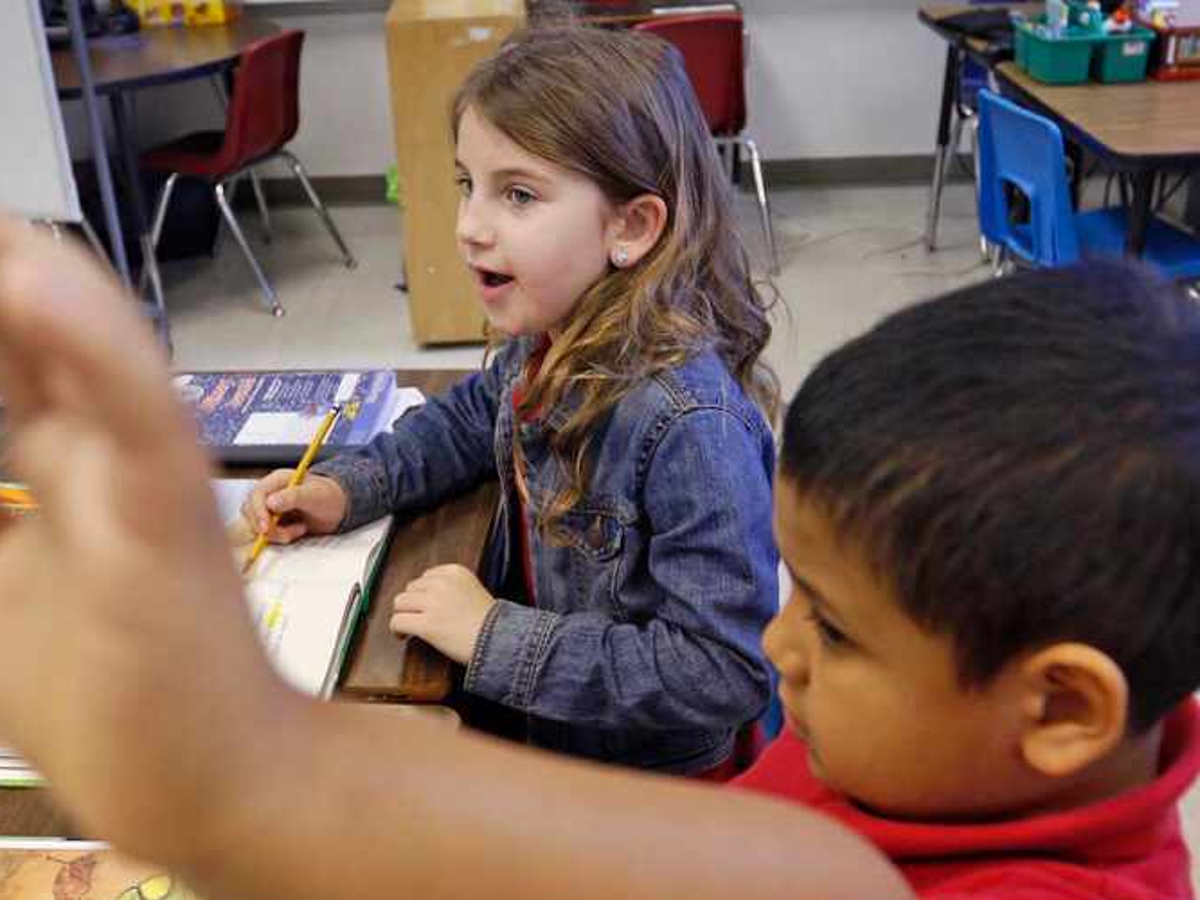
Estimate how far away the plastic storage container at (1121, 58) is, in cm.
308.4
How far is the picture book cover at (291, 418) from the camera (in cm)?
147.6
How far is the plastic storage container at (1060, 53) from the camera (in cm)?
312.1
